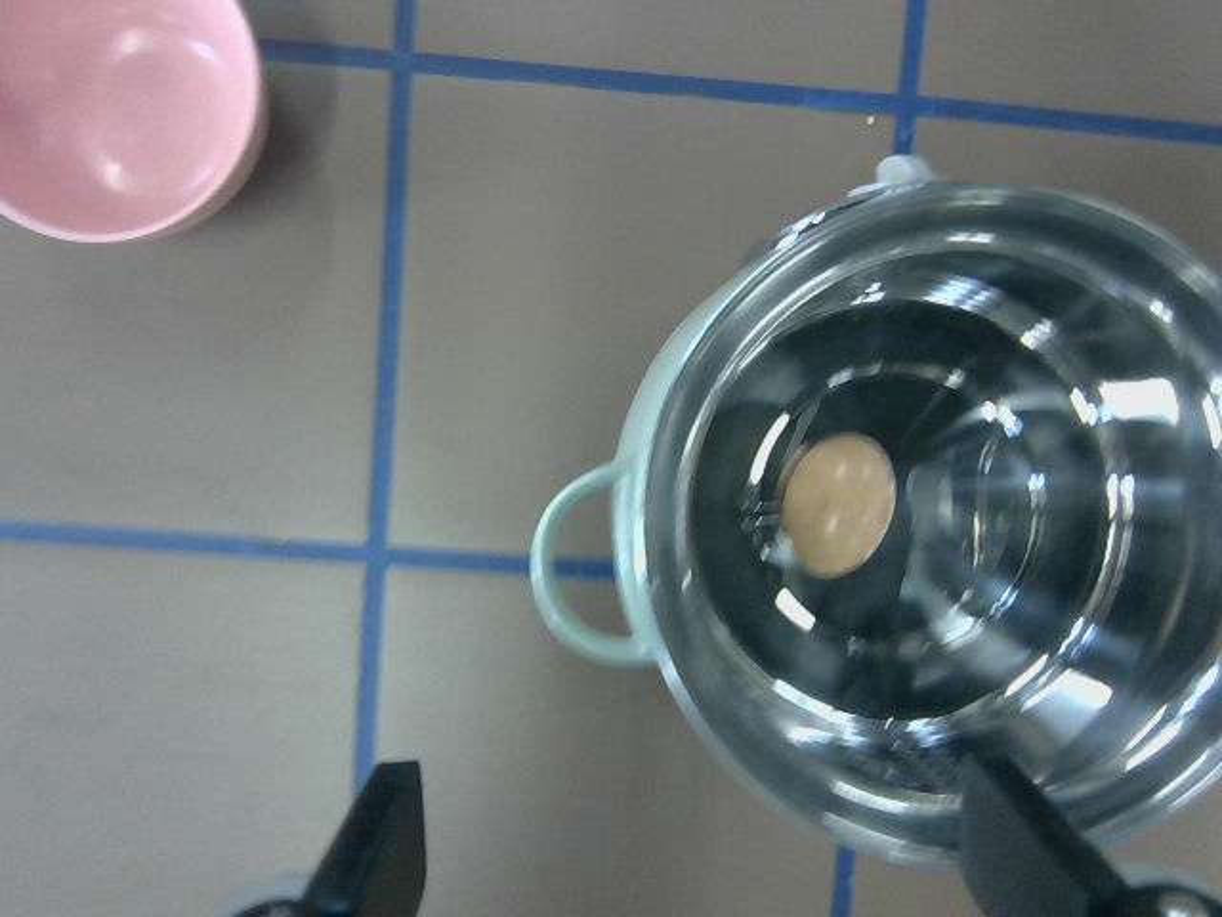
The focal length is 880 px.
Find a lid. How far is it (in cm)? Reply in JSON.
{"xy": [936, 467], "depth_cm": 39.9}
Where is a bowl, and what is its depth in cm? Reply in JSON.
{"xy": [134, 109], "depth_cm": 40.7}
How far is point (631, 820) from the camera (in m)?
0.437
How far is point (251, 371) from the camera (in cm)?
42.4
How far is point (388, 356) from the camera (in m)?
0.426
